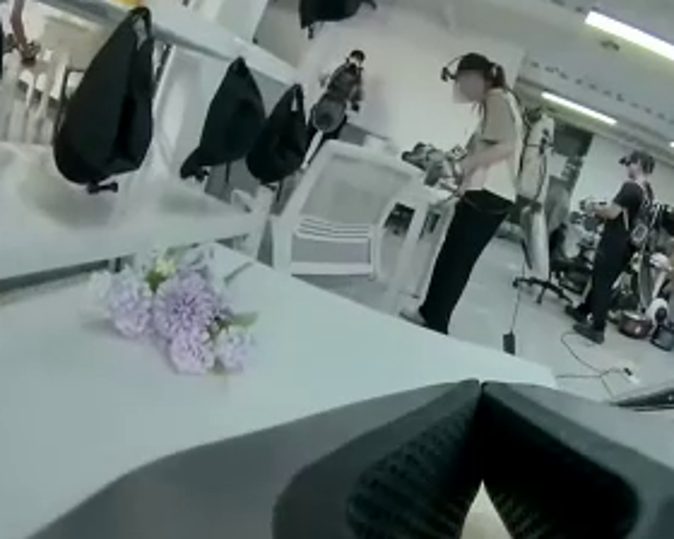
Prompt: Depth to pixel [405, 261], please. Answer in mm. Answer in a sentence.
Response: From the lens, pixel [405, 261] is about 1719 mm away.

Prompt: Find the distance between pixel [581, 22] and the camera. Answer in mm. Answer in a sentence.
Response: The distance between the lens and pixel [581, 22] is 2391 mm.

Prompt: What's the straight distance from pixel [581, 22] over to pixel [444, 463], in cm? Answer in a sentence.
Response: The real-world distance between pixel [581, 22] and pixel [444, 463] is approximately 395.9 cm.

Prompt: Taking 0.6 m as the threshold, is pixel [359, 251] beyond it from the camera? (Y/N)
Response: Y

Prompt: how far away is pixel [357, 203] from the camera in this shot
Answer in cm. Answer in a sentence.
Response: The estimated depth of pixel [357, 203] from the camera is 135.8 cm.

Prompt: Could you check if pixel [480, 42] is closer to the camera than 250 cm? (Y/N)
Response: N

